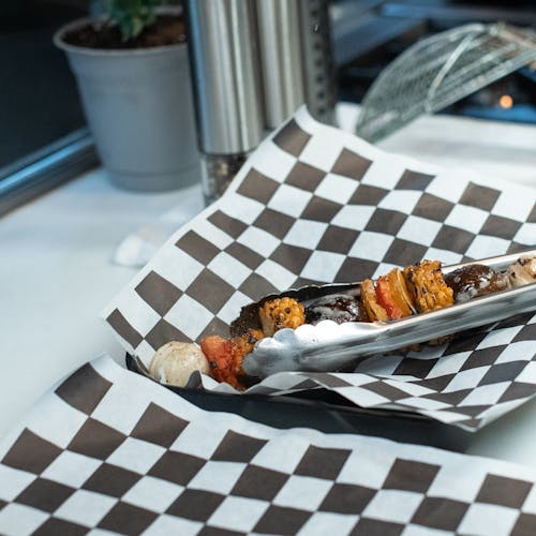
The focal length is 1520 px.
- From the camera's point of view, which is nearer: the checkered deli paper liner near (x=363, y=237) or the gray plant pot?
- The checkered deli paper liner.
- Let me know the length of the gray plant pot.
- About 13.4 centimetres.
- Not the pixel distance, the real one: how far is the charred vegetable piece near (x=335, y=309) from the checkered deli paper liner near (x=363, y=237)?
- About 10.4 centimetres.
